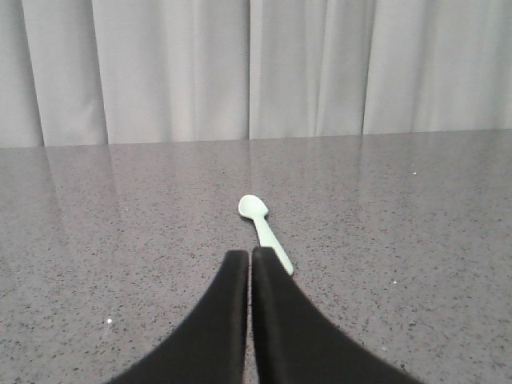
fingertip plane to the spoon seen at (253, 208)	12.0 inches
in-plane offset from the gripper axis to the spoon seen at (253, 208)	0.4 inches to the right; 5.0 inches down
